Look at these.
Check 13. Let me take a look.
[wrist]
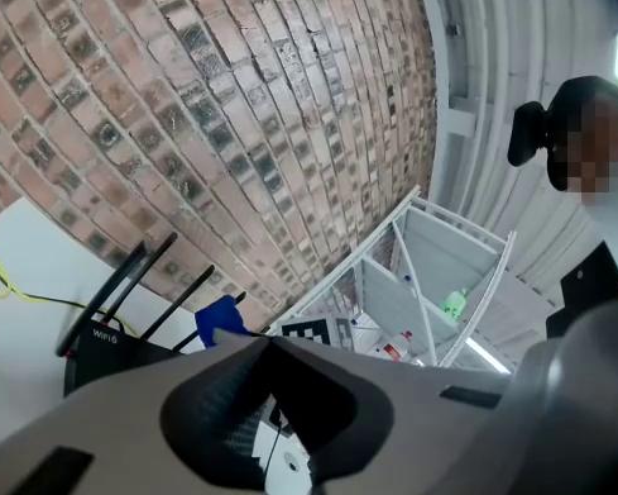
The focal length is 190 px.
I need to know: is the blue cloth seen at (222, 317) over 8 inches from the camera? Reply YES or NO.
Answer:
YES
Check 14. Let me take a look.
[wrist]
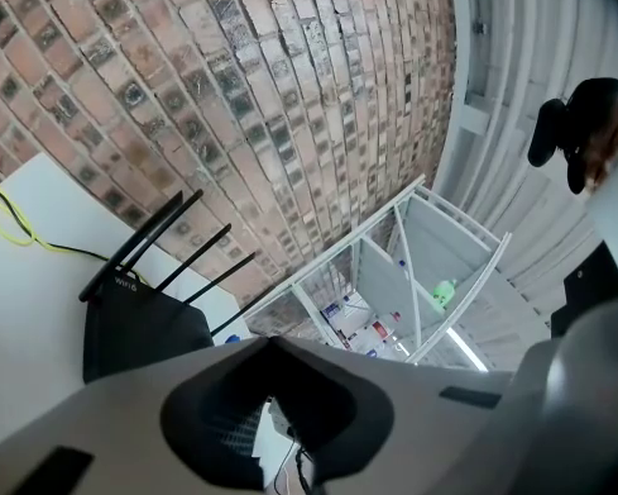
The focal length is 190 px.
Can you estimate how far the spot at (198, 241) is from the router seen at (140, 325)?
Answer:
~14.0 inches
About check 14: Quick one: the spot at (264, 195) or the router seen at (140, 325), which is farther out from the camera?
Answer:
the spot at (264, 195)
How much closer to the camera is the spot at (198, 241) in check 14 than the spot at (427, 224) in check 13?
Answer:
21.8 inches
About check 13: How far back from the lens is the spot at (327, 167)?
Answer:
~24.1 inches
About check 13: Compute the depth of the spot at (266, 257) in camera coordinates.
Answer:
~25.1 inches
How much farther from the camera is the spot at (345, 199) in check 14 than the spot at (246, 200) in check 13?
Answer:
14.3 inches
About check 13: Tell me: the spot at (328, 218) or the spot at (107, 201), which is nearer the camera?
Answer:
the spot at (107, 201)
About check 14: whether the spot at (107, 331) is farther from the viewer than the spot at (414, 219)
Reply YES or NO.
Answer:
NO
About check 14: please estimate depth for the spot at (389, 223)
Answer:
~53.8 inches
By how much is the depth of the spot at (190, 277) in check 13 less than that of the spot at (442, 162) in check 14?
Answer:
34.1 inches
